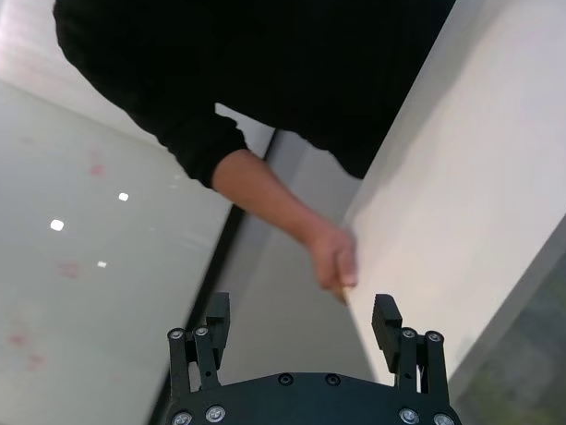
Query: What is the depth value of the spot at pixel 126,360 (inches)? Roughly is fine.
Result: 59 inches
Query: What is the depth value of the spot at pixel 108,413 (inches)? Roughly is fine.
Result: 61 inches
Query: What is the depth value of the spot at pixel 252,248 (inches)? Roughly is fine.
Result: 54 inches
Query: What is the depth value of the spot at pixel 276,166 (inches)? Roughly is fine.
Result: 52 inches
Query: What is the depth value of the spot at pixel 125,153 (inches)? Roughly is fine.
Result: 52 inches
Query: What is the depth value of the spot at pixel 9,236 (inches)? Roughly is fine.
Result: 54 inches
